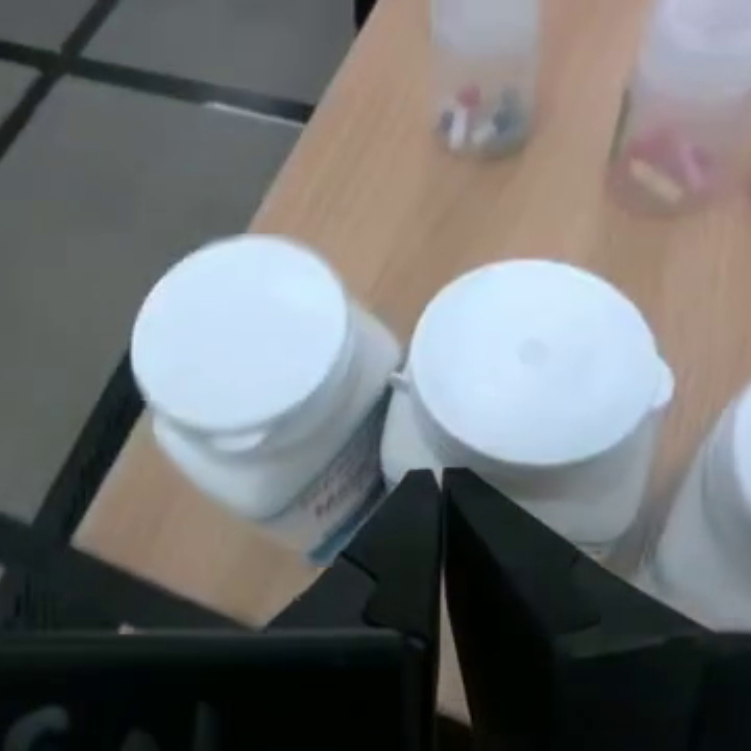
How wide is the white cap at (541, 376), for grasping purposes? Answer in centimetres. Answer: Best guess: 3.6cm.
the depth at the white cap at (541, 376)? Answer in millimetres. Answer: About 102mm.
